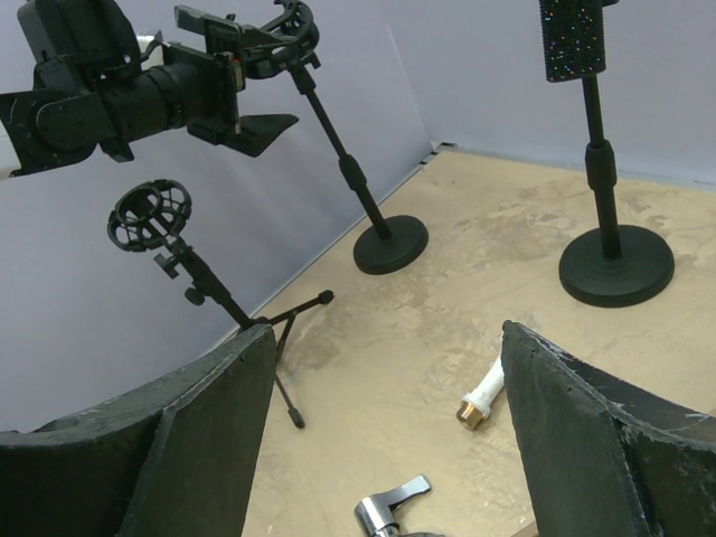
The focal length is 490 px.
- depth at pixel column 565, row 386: 3.7 in
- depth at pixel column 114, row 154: 17.4 in
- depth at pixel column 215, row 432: 4.0 in
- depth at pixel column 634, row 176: 22.9 in
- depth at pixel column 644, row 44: 19.6 in
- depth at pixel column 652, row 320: 16.9 in
